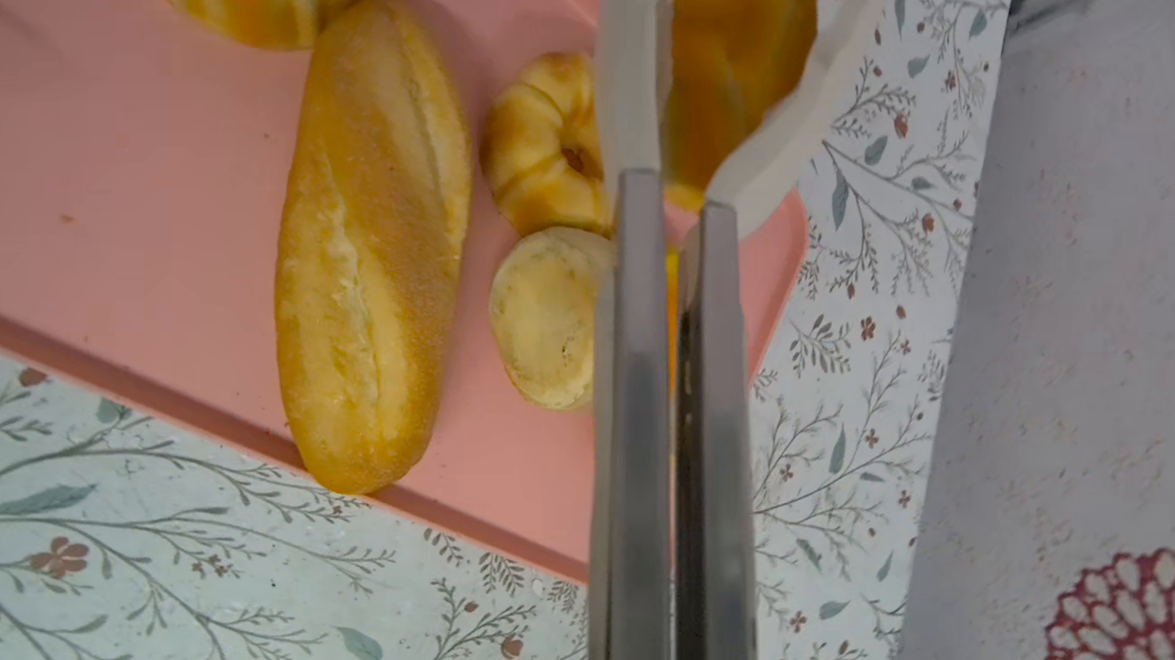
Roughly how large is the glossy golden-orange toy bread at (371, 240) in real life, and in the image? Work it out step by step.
Real size ≈ 19.3 cm
Opposite edges: (332, 490), (408, 8)
Size in pixels = sqrt((408 - 332)^2 + (490 - 8)^2) = 488 px
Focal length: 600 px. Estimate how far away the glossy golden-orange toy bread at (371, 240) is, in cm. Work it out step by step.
Depth = focal length * real size / size in pixels = 600 * 19.3 / 488 = 23.7 cm
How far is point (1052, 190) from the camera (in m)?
0.535
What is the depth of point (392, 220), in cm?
23.4
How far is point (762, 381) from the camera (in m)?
0.405
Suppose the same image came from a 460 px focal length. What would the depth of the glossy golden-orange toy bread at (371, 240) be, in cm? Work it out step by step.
Depth = focal length * real size / size in pixels = 460 * 19.3 / 488 = 18.2 cm
